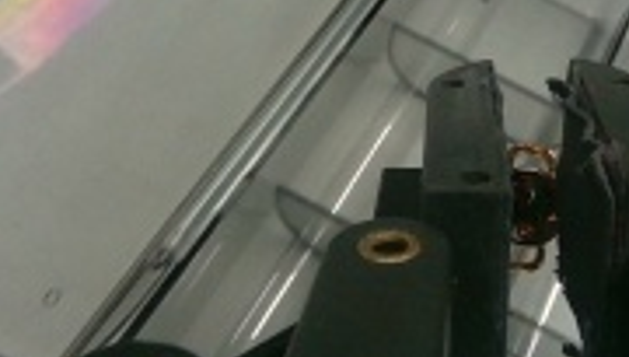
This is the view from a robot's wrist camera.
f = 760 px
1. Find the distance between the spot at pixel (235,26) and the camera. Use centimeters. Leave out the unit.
23.9
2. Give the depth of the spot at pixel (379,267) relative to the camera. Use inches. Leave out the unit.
2.8
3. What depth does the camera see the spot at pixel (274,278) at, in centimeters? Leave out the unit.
20.3
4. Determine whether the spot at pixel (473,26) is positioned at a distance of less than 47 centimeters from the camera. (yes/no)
Yes
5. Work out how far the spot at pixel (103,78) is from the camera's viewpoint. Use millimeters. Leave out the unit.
229
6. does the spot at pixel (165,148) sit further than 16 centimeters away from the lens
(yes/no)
Yes
